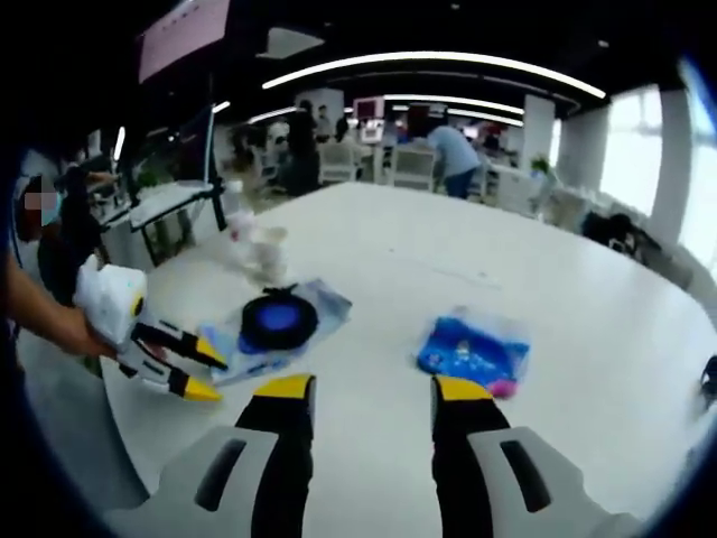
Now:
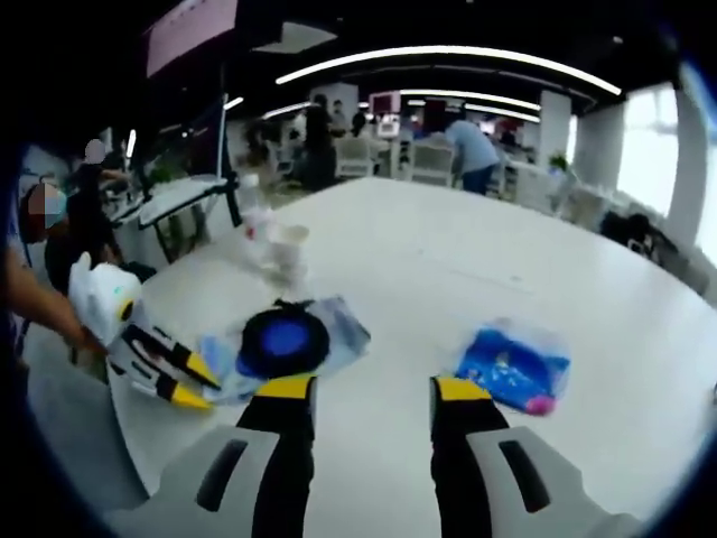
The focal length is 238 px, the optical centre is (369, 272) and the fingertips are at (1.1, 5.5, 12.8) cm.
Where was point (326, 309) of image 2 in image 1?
[310, 290]
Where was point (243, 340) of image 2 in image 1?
[242, 323]
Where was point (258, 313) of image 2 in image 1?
[250, 300]
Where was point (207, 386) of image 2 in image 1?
[215, 367]
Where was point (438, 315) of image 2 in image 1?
[406, 307]
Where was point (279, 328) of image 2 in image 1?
[272, 309]
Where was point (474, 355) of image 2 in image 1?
[436, 342]
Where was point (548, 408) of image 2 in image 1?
[509, 391]
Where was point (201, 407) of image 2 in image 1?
[210, 397]
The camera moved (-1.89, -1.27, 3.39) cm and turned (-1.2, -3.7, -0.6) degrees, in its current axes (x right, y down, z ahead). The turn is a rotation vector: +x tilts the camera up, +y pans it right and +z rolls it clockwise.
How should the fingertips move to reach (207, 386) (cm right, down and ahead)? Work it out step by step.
Same point in image 1: (215, 367)
Lens distortion: too large to triangulate
Depth by eye ~ 20.6 cm
Right of the camera ~ -18.9 cm
Down from the camera ~ 13.2 cm
From the fingertips = (right, down, depth) - fingertips = (-18.9, 13.2, 20.6) - (1.1, 5.5, 12.8) = (-20.0, 7.7, 7.8) cm
Is that point where the fingertips would close? no
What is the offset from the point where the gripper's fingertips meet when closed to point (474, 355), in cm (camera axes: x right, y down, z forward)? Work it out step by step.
Same point in image 1: (436, 342)
Lens distortion: too large to triangulate
Depth by eye ~ 23.8 cm
Right of the camera ~ 11.8 cm
Down from the camera ~ 9.4 cm
From the fingertips = (right, down, depth) - fingertips = (11.8, 9.4, 23.8) - (1.1, 5.5, 12.8) = (10.7, 3.9, 11.0) cm
Is that point where the fingertips would close? no
